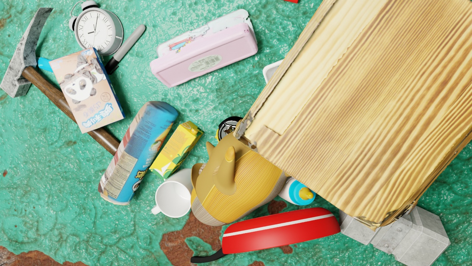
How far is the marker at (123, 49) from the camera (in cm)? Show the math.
Edge pixels: (144, 24), (106, 72)
True span across the line of sight ≈ 12.5 cm
Span in the image = √((144 − 106)² + (72 − 24)²) = 61 px
Focal length ≈ 340 px
Distance from the camera = focal length × true span ÷ span in the image = 340 × 12.5 ÷ 61 = 69.7 cm
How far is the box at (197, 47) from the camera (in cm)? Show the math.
Edge pixels: (150, 70), (253, 29)
True span across the line of sight ≈ 21.1 cm
Span in the image = √((253 − 150)² + (70 − 29)²) = 111 px
Distance from the camera = focal length × true span ÷ span in the image = 340 × 21.1 ÷ 111 = 64.6 cm
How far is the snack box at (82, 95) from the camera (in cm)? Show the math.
Edge pixels: (71, 54), (104, 125)
True span across the line of sight ≈ 15.7 cm
Span in the image = √((104 − 71)² + (125 − 54)²) = 78 px
Distance from the camera = focal length × true span ÷ span in the image = 340 × 15.7 ÷ 78 = 68.4 cm
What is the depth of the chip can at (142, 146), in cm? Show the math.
Edge pixels: (163, 102), (109, 202)
True span across the line of sight ≈ 23.5 cm
Span in the image = √((163 − 109)² + (202 − 102)²) = 114 px
Distance from the camera = focal length × true span ÷ span in the image = 340 × 23.5 ÷ 114 = 70.1 cm
